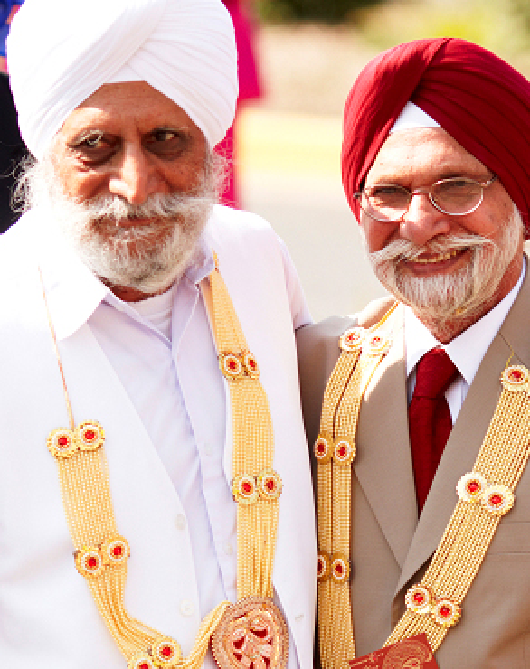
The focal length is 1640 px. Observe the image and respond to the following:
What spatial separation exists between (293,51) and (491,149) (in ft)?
52.0

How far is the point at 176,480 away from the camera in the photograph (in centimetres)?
283

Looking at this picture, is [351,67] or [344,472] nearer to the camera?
[344,472]

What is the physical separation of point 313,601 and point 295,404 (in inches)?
14.9

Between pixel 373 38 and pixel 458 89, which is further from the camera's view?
pixel 373 38

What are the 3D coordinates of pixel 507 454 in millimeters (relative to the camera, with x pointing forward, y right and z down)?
(2821, 415, 207)

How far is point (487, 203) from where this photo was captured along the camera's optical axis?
2.90 meters

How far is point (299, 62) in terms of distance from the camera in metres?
18.3

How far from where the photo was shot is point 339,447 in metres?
2.96

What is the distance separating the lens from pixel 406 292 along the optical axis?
2919 mm

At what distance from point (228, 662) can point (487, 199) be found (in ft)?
3.02

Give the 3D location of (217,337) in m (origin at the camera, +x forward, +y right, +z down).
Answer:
(2.96, -0.08, 0.01)

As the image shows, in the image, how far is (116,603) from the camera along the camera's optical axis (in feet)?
8.68

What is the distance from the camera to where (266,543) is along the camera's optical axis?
278 centimetres

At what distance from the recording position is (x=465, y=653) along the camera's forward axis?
2.74 m

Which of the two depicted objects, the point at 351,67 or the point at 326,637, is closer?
the point at 326,637

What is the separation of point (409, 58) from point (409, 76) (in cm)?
3

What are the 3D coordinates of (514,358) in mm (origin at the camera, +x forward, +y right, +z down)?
(2906, 437, 44)

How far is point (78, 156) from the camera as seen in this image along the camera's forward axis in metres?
2.96

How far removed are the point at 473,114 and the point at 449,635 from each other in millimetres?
892

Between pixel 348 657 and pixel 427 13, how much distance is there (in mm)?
17403
